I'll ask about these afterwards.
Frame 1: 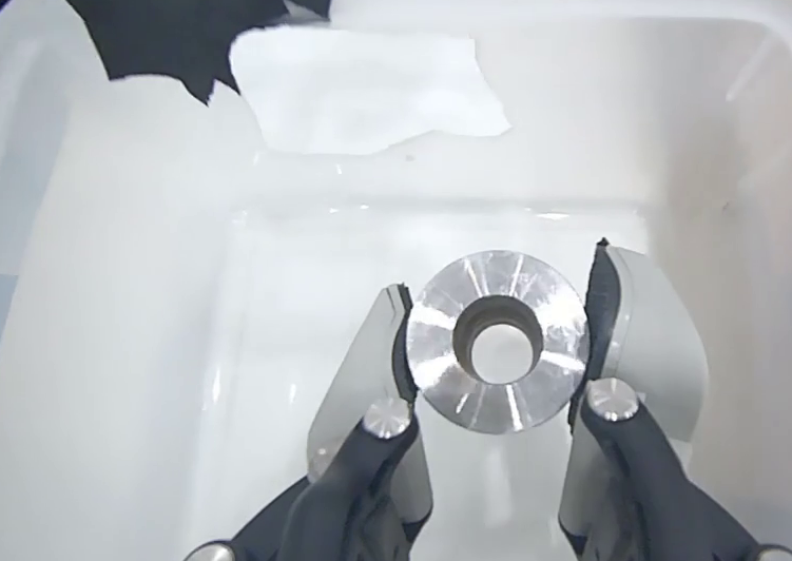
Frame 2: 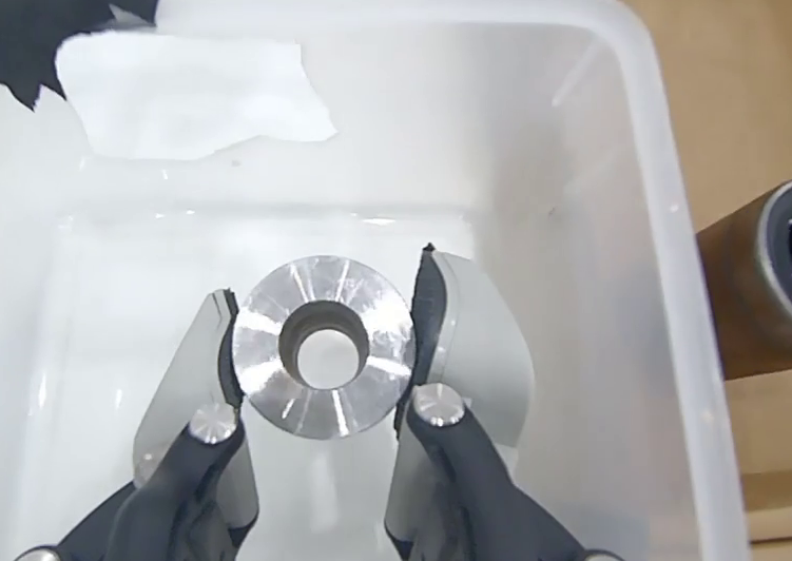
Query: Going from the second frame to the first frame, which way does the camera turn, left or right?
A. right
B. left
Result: B
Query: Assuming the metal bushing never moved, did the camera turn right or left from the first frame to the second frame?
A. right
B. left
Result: A
